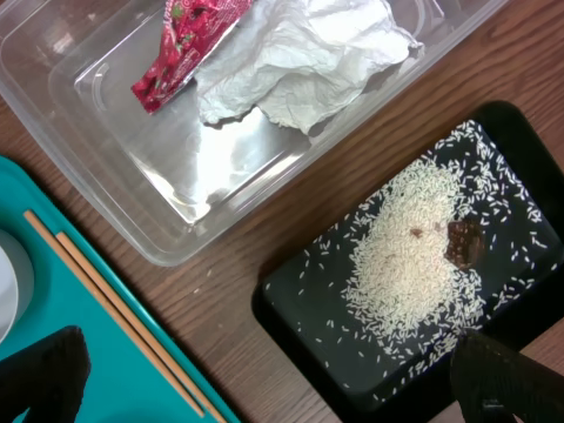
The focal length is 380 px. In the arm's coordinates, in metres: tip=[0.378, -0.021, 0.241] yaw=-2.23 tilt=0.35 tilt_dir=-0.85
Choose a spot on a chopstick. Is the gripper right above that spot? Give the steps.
Chopstick: pixel (29, 215)
Spot straight below the gripper: (250, 225)
Gap right in the picture ≈ -0.190 m
Gap up in the picture ≈ 0.010 m
Picture right, in the arm's axes = (cos(yaw), sin(yaw)) = (cos(-2.23), sin(-2.23)) = (-0.612, -0.790)
Picture up, in the arm's axes = (-sin(yaw), cos(yaw)) = (0.790, -0.612)
Move = gap right * picture right + gap up * picture up = -0.190 * (-0.612, -0.790) + 0.010 * (0.790, -0.612) = (0.124, 0.144) m
New position = tip + move = (0.378, -0.021) + (0.124, 0.144) = (0.502, 0.123) m
Length of the move = sqrt(0.124^2 + 0.144^2) = 0.190 m
Lined up (within 0.02 m)? 0.190 >= 0.02, so no
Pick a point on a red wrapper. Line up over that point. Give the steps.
Red wrapper: pixel (199, 19)
Spot straight below the gripper: (250, 225)
Gap right in the picture ≈ -0.039 m
Gap up in the picture ≈ 0.162 m
Picture right, in the arm's axes = (cos(yaw), sin(yaw)) = (cos(-2.23), sin(-2.23)) = (-0.612, -0.790)
Picture up, in the arm's axes = (-sin(yaw), cos(yaw)) = (0.790, -0.612)
Move = gap right * picture right + gap up * picture up = -0.039 * (-0.612, -0.790) + 0.162 * (0.790, -0.612) = (0.152, -0.068) m
New position = tip + move = (0.378, -0.021) + (0.152, -0.068) = (0.530, -0.089) m
Length of the move = sqrt(0.152^2 + (-0.068)^2) = 0.167 m
Lined up to begin with (within 0.02 m)? 0.167 >= 0.02, so no
